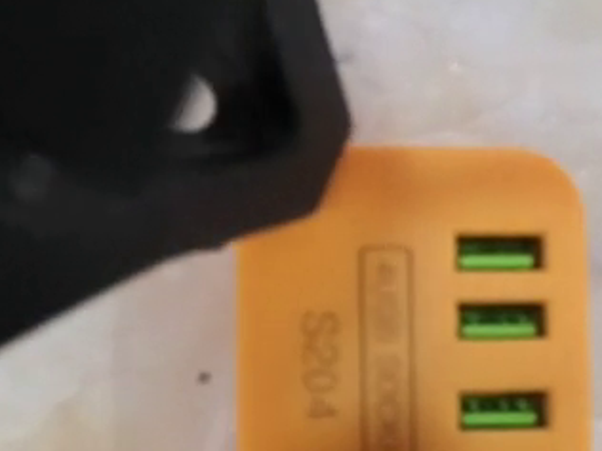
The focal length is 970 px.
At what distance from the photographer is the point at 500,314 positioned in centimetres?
12.8

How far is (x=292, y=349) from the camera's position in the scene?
12.6 centimetres

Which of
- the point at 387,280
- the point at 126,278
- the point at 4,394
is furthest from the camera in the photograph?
the point at 4,394

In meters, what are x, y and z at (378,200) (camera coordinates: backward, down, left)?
(-0.129, -0.003, -0.010)

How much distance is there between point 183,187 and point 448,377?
0.048 metres

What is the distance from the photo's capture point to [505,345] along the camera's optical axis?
0.125 metres

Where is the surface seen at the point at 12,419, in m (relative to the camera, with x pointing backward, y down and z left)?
(-0.156, 0.032, 0.048)

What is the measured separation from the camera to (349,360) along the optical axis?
0.411 ft

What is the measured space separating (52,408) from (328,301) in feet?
0.188

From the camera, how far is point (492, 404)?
4.91 inches

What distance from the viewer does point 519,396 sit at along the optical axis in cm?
12.5

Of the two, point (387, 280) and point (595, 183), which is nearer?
point (387, 280)

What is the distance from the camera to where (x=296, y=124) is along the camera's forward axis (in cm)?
11.5

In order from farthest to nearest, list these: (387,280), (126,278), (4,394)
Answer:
(4,394) → (387,280) → (126,278)

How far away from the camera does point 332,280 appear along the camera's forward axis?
128mm

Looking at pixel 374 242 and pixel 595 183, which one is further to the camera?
pixel 595 183

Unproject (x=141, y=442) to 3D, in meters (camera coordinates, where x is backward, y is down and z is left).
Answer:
(-0.157, 0.036, 0.026)

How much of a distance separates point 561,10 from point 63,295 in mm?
119

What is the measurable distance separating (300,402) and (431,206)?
3.1cm

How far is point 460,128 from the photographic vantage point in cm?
16.5

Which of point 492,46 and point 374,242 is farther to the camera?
point 492,46

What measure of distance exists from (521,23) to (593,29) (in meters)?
0.014
